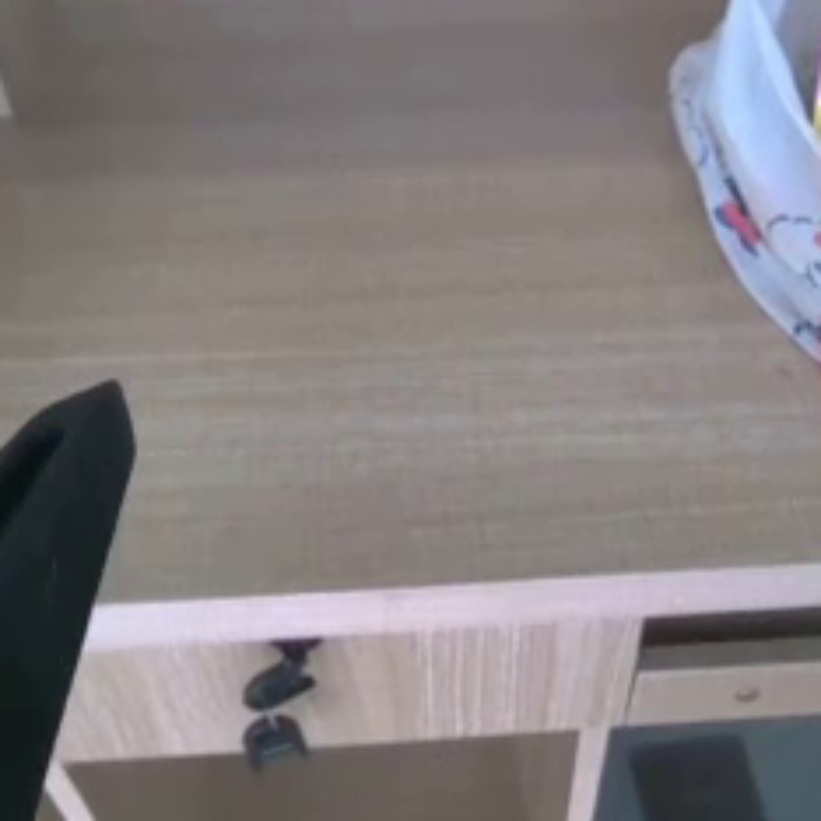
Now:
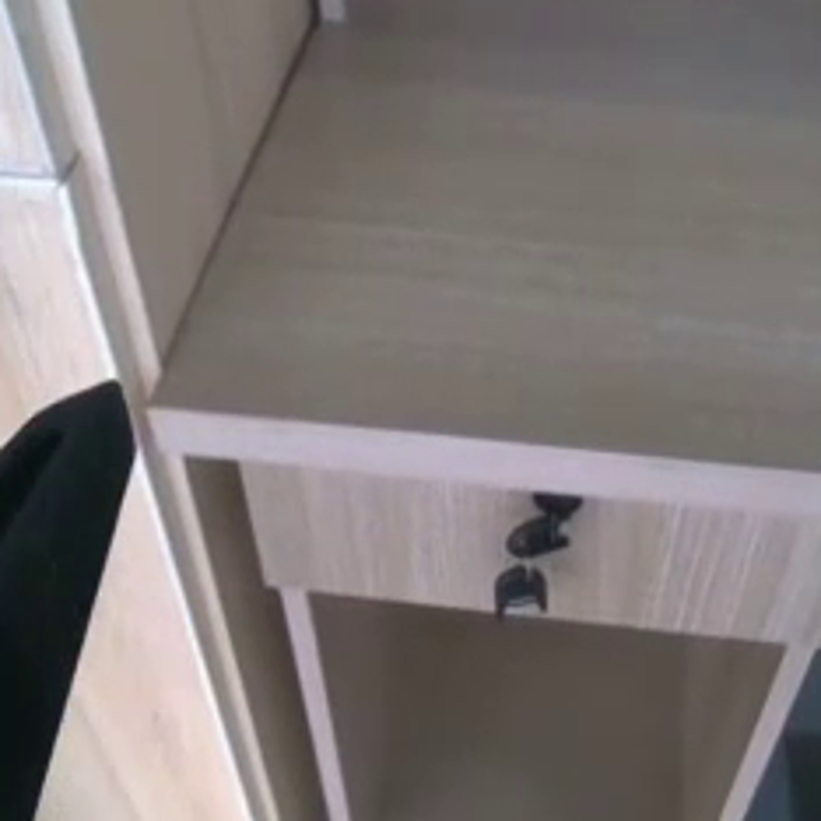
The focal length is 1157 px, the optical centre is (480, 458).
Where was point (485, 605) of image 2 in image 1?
[243, 753]
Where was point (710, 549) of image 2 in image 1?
[471, 657]
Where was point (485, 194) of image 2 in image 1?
[179, 301]
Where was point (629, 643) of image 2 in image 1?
hidden
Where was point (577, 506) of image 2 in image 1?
[316, 645]
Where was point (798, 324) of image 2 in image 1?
[526, 404]
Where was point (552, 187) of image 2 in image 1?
[252, 282]
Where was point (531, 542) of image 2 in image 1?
[269, 693]
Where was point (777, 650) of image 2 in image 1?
[570, 735]
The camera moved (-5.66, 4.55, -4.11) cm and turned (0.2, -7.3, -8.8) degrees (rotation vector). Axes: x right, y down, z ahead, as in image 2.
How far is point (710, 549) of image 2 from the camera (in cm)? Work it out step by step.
Same point in image 1: (471, 657)
Lens distortion: small
Without the rotation = (471, 657) rotated by (-0.2, 7.3, 8.8) degrees = (588, 670)
Parallax in x = 588 - 710 = -122 px
Pixels from centre = 588 - 480 = 108 px
Depth = (focal length · move right - pixels from centre · move ahead) / parallax = (1157 · (-5.66) - 108 · (-4.11)) / (-122) = (-6548.62 - (-443.88)) / (-122) = -6104.74 / (-122) = 50.0 cm
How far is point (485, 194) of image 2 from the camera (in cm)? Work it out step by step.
Same point in image 1: (179, 301)
Lens distortion: small
Without the rotation = (179, 301) rotated by (-0.2, 7.3, 8.8) degrees = (358, 277)
Parallax in x = 358 - 485 = -127 px
Pixels from centre = 358 - 480 = -122 px
Depth = (focal length · move right - pixels from centre · move ahead) / parallax = (1157 · (-5.66) - (-122) · (-4.11)) / (-127) = (-6548.62 - 501.42) / (-127) = -7050.04 / (-127) = 55.5 cm
